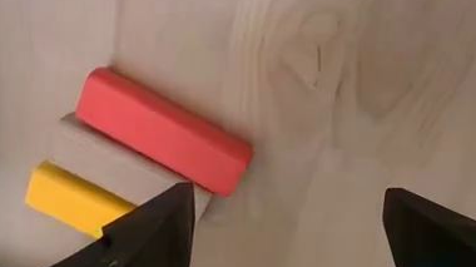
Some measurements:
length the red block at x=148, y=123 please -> I'd put the red block at x=148, y=123 at 7.7 cm.
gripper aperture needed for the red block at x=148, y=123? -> I'd estimate 2.5 cm.
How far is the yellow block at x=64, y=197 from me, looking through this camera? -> 19.6 cm.
